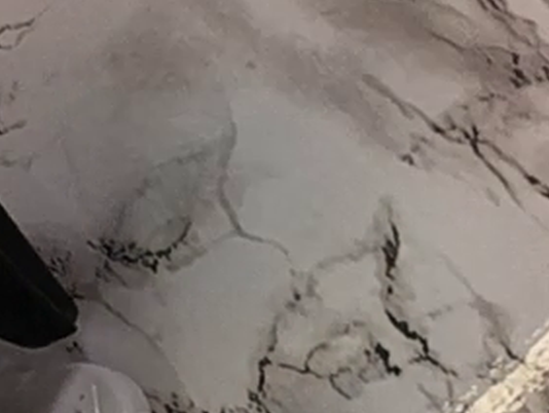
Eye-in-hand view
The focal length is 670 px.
The distance between the lens and point column 2, row 279 is 9.7cm.
The distance separating point column 417, row 186 and point column 168, row 110 is roughly 5.7cm.
Point column 115, row 8 appears at a camera distance of 16.2cm.
From point column 115, row 8 to point column 2, row 279 it is 8.9cm.
